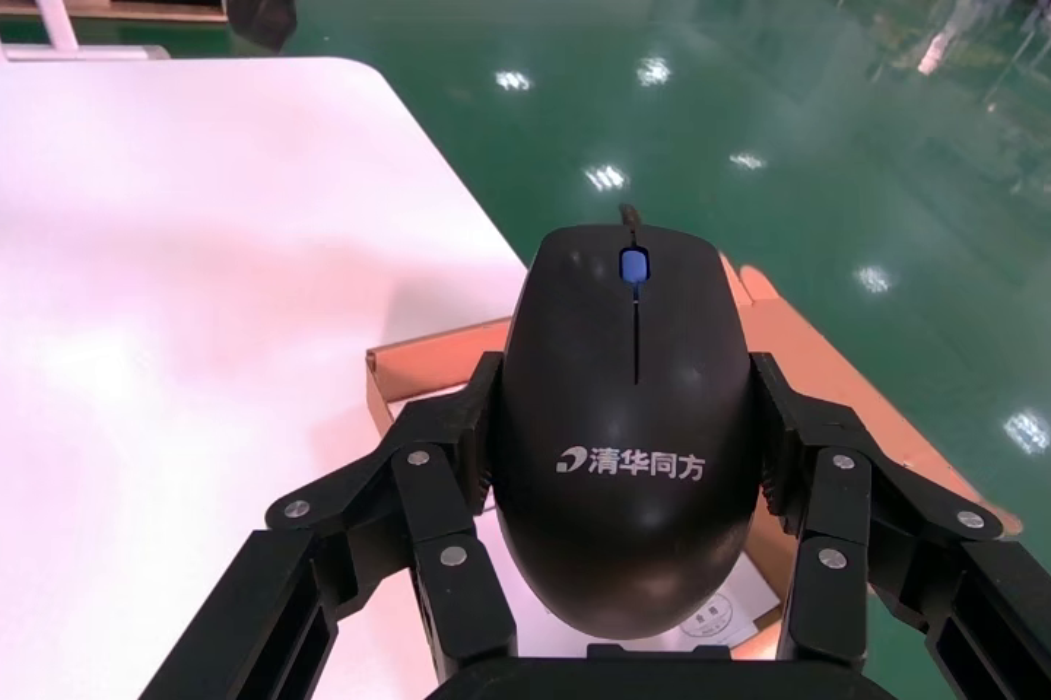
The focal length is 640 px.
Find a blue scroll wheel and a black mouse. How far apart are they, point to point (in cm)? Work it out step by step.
Blue scroll wheel: pixel (632, 263), depth ≈ 14.4 cm
Black mouse: pixel (625, 451), depth ≈ 12.2 cm
Difference in the image plane ≈ 3.9 cm
Depth difference = 14.4 − 12.2 = 2.2 cm
Distance = √(difference in the image plane² + depth difference²) = √(3.9² + 2.2²) = 4.5 cm
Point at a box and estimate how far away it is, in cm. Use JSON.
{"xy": [413, 368], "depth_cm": 38.5}
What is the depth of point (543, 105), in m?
2.386
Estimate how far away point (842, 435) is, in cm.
12.4
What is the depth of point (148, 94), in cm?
57.1
